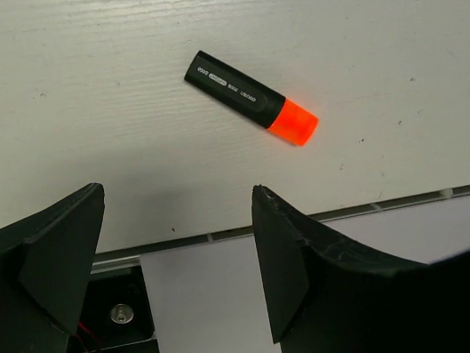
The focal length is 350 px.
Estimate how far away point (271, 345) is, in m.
0.328
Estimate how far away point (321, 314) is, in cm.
7.0
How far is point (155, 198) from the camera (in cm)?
28.1
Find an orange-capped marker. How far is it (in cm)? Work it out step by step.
Position in the image: (263, 105)
Edges: (192, 62), (311, 134)
Apparent size = √((311 − 192)² + (134 − 62)²) = 139 px
True size ≈ 10.4 cm
Distance from the camera = focal length × true size ÷ apparent size = 350 × 10.4 ÷ 139 = 26.2 cm
